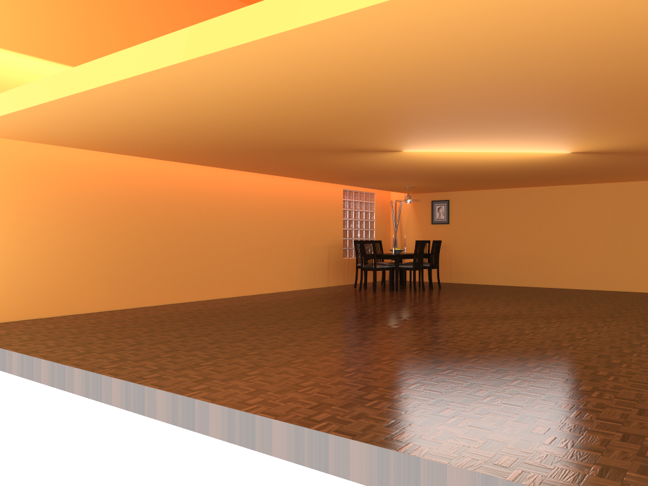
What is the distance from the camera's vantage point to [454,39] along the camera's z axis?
8.38 feet

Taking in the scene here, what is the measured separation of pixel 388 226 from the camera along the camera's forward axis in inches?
443

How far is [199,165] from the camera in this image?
24.2ft

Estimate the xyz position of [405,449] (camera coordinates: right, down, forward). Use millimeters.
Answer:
(313, 789, 2143)

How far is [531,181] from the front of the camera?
28.8 ft

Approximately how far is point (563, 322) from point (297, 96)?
11.8ft

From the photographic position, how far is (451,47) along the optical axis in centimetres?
266

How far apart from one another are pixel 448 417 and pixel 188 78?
89.2 inches

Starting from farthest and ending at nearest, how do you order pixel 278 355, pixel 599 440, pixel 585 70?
1. pixel 278 355
2. pixel 585 70
3. pixel 599 440

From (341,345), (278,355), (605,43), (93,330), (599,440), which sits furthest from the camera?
(93,330)

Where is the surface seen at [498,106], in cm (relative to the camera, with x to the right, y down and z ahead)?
(120, -93, 384)

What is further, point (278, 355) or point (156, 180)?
point (156, 180)

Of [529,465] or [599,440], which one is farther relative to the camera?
[599,440]

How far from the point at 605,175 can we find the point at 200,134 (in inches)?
232

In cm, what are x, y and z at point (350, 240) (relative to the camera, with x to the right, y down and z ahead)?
(48, -5, 1021)

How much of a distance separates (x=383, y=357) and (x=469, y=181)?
5.46 meters

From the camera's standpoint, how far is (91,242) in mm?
6178

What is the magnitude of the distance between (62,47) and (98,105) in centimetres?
268

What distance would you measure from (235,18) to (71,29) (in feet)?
13.9

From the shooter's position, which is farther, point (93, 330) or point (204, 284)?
point (204, 284)

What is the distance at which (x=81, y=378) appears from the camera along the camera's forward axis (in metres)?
3.47

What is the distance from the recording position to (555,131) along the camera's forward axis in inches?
186

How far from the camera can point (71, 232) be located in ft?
19.7
